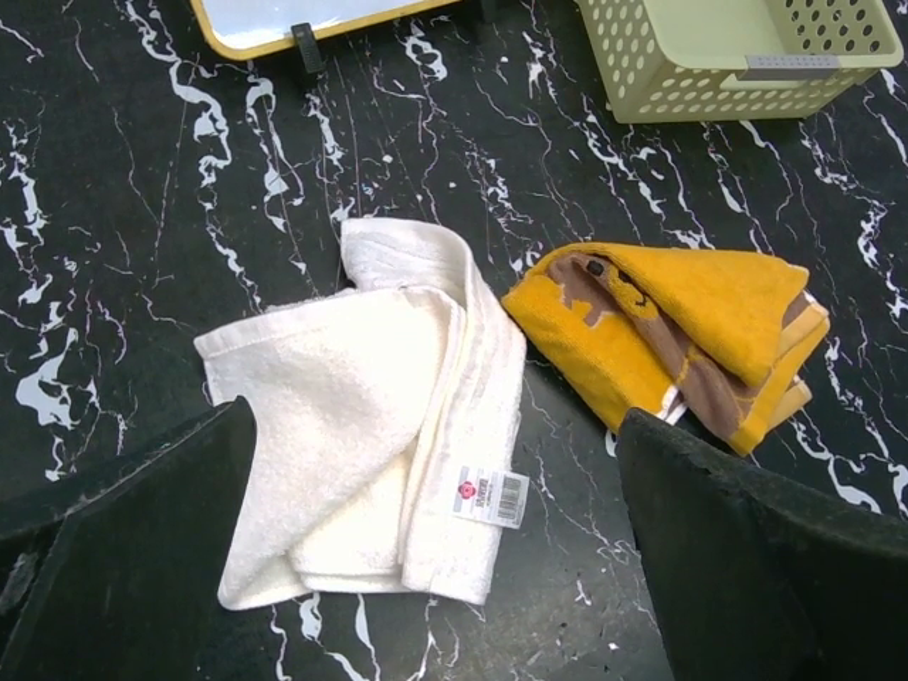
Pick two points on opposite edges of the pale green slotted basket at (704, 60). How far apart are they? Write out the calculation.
Real size ≈ 21.9 cm
Edge pixels: (598, 61), (900, 61)
Apparent size = 900 − 598 = 302 px
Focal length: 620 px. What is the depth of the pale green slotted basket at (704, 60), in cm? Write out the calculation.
Depth = focal length × real size ÷ apparent size = 620 × 21.9 ÷ 302 = 45.0 cm
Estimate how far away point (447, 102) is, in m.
0.46
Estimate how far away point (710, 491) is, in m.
0.10
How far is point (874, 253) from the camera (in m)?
0.50
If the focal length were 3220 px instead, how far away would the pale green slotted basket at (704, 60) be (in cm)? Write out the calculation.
Depth = focal length × real size ÷ apparent size = 3220 × 21.9 ÷ 302 = 233.5 cm
